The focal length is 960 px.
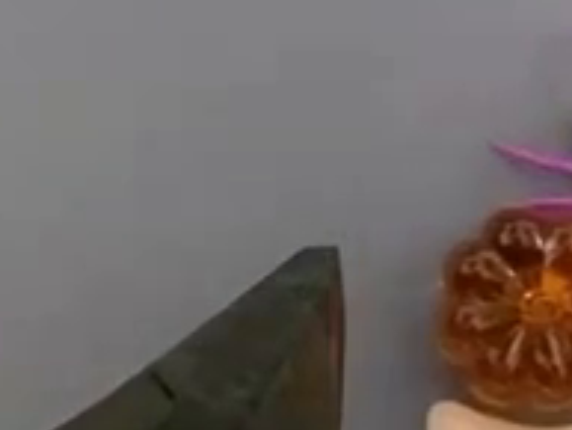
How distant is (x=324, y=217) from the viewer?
0.392 feet

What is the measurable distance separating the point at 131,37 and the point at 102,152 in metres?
0.015

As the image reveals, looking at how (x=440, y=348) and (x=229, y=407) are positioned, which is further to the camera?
(x=440, y=348)

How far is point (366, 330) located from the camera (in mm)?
118

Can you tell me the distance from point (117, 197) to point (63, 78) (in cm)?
1.7

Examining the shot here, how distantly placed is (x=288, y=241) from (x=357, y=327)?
13 mm

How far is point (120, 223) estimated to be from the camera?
0.123 m

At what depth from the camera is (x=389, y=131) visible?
0.119 meters

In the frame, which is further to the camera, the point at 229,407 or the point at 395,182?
the point at 395,182

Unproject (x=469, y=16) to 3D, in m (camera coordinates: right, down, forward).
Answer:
(0.023, -0.025, 0.119)

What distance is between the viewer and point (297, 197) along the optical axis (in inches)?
4.73

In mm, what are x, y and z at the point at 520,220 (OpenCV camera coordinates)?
(27, 1, 110)

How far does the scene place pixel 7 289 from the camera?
0.407ft

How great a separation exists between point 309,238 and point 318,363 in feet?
0.083

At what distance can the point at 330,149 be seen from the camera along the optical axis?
0.394ft

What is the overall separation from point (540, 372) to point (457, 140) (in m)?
0.030

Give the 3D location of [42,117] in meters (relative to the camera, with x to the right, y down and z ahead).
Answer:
(-0.030, -0.012, 0.125)

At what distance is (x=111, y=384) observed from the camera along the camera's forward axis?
121 mm

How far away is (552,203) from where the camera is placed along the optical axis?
0.376 ft
